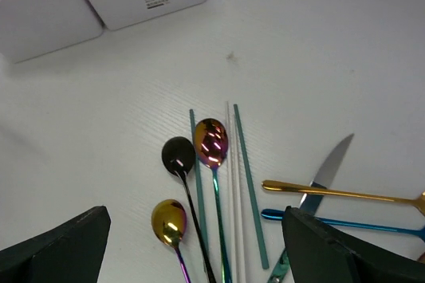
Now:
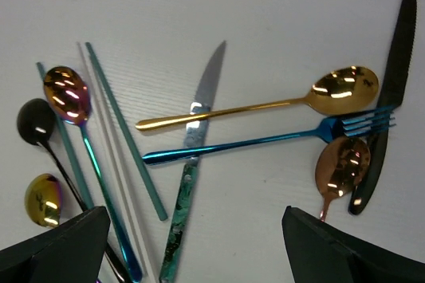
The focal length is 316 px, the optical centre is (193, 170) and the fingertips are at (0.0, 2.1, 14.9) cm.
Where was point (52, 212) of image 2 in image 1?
[171, 232]
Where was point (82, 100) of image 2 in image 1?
[222, 151]
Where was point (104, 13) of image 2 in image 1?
[254, 84]
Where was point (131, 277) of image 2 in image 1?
out of view
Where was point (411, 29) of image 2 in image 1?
out of view
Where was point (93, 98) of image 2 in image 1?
[229, 150]
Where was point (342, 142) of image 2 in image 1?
out of view
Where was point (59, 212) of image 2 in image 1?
[180, 235]
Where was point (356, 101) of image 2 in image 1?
out of view
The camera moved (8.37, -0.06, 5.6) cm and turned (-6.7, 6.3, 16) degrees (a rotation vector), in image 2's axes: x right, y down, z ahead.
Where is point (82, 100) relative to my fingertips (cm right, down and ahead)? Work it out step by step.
Same point in image 1: (222, 151)
Lens distortion: small
Without the rotation = (222, 151) rotated by (6.7, -6.3, -16) degrees = (176, 112)
Disparity in x = 176 − 82 = 94 px
Pixels from centre = 176 − 193 = -17 px
Depth = (focal length × move right − pixels from centre × move ahead) ÷ disparity = (316 × 8.37 − (-17) × 5.6) ÷ 94 = (2644.92 − (-95.2)) ÷ 94 = 2740.12 ÷ 94 = 29.2 cm
Right of the camera = (x − centre x) × depth ÷ focal length = (82 − 193) × 29.2 ÷ 316 = -10.3 cm
Down from the camera = (y − centre y) × depth ÷ focal length = (100 − 170) × 29.2 ÷ 316 = -6.5 cm
Offset = (right, down, depth) − fingertips = (-10.3, -6.5, 29.2) − (0.0, 2.1, 14.9) = (-10.3, -8.6, 14.3) cm
Is that point where the fingertips would close? no
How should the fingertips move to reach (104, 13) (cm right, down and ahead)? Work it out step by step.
Same point in image 1: (254, 84)
Lens distortion: small
Without the rotation = (254, 84) rotated by (6.7, -6.3, -16) degrees = (189, 35)
Disparity in x = 189 − 104 = 85 px
Pixels from centre = 189 − 193 = -4 px
Depth = (focal length × move right − pixels from centre × move ahead) ÷ disparity = (316 × 8.37 − (-4) × 5.6) ÷ 85 = (2644.92 − (-22.4)) ÷ 85 = 2667.32 ÷ 85 = 31.4 cm
Right of the camera ≈ -8.9 cm
Down from the camera ≈ -15.9 cm
Offset = (right, down, depth) − fingertips = (-8.9, -15.9, 31.4) − (0.0, 2.1, 14.9) = (-8.9, -18.0, 16.5) cm
Is that point where the fingertips would close? no
